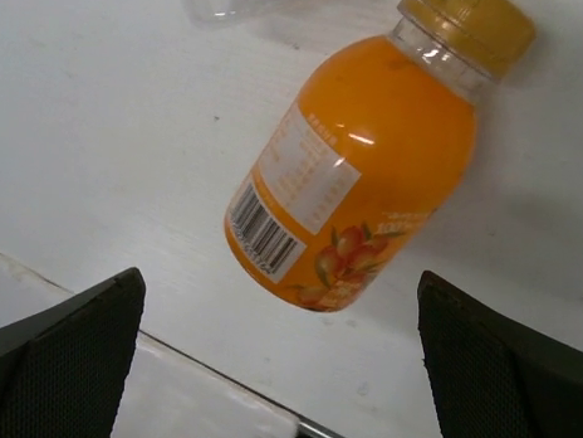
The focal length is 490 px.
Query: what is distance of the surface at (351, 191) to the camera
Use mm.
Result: 150 mm
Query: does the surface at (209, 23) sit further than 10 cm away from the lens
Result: yes
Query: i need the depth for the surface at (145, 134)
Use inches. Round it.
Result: 11 in
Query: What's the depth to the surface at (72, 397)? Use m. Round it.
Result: 0.10 m
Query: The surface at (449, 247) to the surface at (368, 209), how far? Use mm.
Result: 83 mm
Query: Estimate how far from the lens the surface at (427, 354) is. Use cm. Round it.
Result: 14 cm
